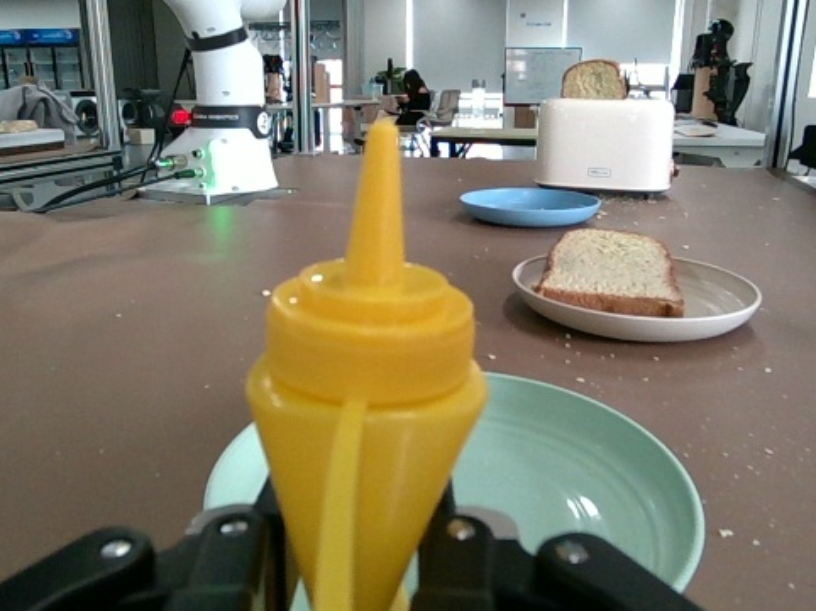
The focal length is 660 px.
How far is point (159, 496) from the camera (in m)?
0.299
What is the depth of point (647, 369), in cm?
43.8
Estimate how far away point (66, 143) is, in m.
2.062
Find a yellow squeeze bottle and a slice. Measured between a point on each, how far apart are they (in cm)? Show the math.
Yellow squeeze bottle: pixel (368, 373), depth ≈ 10.6 cm
Slice: pixel (606, 269), depth ≈ 56.4 cm
Gap in the image plane ≈ 17.4 cm
Depth gap = 56.4 - 10.6 = 45.8 cm
Distance = √(gap in the image plane² + depth gap²) = √(17.4² + 45.8²) = 49.0 cm
